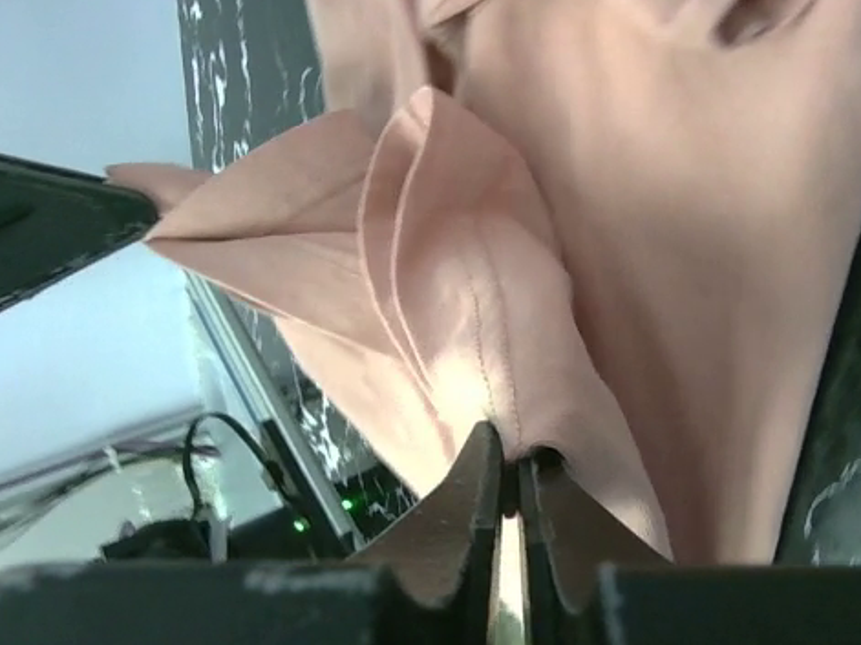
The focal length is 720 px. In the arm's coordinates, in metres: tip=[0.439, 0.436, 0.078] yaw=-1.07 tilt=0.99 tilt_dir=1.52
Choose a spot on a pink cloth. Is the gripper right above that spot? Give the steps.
Pink cloth: pixel (567, 216)
Going straight down, the gripper lands at: (679, 363)
Gap right in the picture ~ -0.037 m
Gap up in the picture ~ 0.030 m
Picture right, in the arm's axes = (cos(yaw), sin(yaw)) = (cos(-1.07), sin(-1.07)) = (0.480, -0.877)
Picture up, in the arm's axes = (-sin(yaw), cos(yaw)) = (0.877, 0.480)
Move = gap right * picture right + gap up * picture up = -0.037 * (0.480, -0.877) + 0.030 * (0.877, 0.480) = (0.009, 0.047) m
Goal = tip + move = (0.439, 0.436) + (0.009, 0.047) = (0.448, 0.483) m
Distance to move = sqrt(0.009**2 + 0.047**2) = 0.048 m
Lined up (within 0.02 m)? 0.048 >= 0.02, so no
